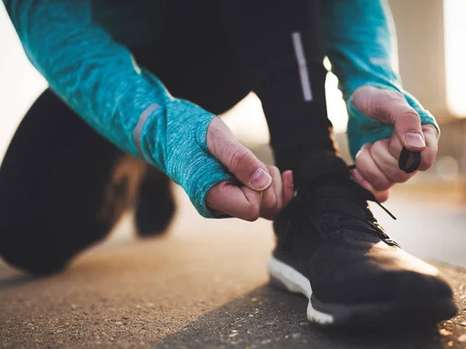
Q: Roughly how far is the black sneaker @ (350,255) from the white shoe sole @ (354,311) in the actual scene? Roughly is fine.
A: Estimated: 70 millimetres.
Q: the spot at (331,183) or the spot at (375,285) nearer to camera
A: The spot at (375,285), by the look of it.
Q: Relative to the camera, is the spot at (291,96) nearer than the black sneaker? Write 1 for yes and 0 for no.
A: 0
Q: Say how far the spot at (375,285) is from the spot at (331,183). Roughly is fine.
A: 184 millimetres
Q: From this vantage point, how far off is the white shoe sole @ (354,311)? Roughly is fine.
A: That's 463 millimetres.
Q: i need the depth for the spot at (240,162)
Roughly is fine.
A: 502 millimetres from the camera.
